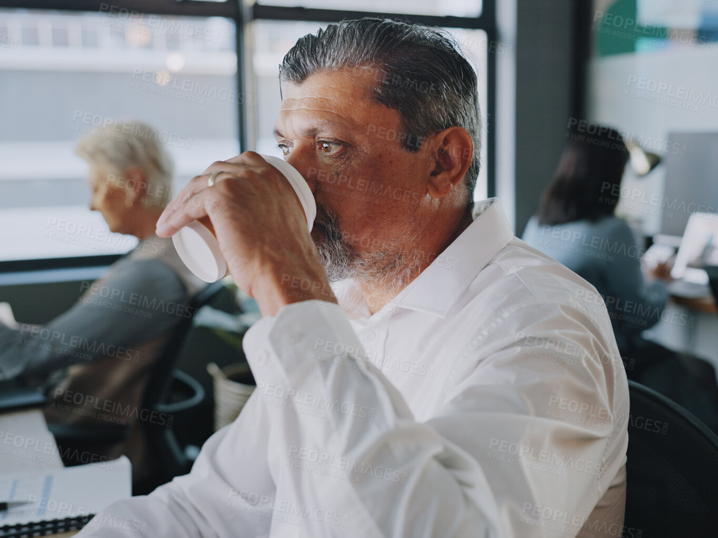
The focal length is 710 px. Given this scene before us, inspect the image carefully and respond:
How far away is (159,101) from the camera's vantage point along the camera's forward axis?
11.8 ft

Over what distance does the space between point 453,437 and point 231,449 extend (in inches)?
21.0

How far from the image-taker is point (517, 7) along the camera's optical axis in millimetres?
3928

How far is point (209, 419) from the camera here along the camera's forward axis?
3506mm

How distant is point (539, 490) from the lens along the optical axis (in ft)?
2.21

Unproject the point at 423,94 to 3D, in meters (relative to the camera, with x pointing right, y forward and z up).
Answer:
(0.10, 1.05, 0.26)

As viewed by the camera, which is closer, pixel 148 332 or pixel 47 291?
pixel 148 332

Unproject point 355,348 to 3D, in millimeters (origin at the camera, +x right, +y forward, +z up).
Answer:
(-3, 729, -81)

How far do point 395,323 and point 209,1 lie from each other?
2878 millimetres

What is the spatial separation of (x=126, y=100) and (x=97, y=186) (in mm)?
1444

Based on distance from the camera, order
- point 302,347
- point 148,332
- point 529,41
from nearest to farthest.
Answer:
point 302,347 < point 148,332 < point 529,41

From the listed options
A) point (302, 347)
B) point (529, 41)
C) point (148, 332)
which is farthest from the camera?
point (529, 41)

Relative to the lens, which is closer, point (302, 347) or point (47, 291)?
point (302, 347)

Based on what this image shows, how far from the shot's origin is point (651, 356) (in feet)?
8.02

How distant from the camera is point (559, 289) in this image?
2.84 ft

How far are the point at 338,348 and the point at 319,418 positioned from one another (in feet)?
0.24

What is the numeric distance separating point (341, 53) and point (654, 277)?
7.55 ft

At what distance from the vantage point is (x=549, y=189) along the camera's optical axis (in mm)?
2694

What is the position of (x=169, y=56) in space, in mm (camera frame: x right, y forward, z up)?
(-921, 3539, 1039)

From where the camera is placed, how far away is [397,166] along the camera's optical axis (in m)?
1.05

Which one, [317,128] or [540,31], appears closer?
[317,128]

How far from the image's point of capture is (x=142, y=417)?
2.00 metres

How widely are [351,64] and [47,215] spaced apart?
9.45 feet
